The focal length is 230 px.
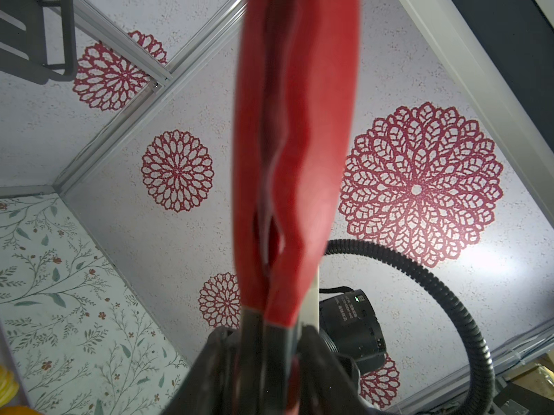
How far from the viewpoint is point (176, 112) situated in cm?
59.4

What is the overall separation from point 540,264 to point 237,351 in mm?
857

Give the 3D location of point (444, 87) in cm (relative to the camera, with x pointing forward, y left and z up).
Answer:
(55.8, -39.1, 26.3)

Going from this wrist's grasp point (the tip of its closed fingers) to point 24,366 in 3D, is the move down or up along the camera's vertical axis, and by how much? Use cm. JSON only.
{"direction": "down", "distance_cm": 19.3}

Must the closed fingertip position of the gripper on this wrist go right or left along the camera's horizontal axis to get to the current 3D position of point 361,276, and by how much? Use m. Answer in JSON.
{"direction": "right", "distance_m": 0.229}

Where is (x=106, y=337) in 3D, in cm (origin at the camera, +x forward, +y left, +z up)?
(49.1, 37.1, -26.6)

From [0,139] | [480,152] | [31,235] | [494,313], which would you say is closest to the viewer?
[0,139]

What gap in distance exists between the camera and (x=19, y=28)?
0.825 ft

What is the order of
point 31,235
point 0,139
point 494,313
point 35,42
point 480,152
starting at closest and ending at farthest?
point 35,42, point 0,139, point 31,235, point 480,152, point 494,313

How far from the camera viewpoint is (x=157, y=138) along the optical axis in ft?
2.003

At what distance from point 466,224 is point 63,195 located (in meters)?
1.077

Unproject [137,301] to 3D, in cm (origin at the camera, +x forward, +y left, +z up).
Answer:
(60.8, 37.6, -23.6)

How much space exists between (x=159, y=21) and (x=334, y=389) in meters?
0.595

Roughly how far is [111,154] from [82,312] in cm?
37.7

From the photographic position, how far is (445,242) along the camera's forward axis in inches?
24.05

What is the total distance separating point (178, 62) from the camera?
54.6 cm

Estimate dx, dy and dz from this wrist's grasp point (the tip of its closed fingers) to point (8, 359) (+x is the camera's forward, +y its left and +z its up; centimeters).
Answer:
(25.0, 41.7, -17.5)

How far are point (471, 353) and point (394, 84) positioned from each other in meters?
0.582

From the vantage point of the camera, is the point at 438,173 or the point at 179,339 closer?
the point at 438,173

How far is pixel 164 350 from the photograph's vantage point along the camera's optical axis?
1.946ft

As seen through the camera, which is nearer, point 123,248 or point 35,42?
point 35,42

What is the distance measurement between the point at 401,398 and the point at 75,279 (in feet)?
2.944

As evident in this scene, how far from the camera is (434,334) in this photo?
64.4cm

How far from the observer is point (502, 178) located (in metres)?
0.582

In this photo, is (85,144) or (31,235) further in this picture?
(85,144)

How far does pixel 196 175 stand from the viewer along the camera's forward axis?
24.33 inches

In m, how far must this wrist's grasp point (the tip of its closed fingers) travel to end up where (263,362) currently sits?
0.029
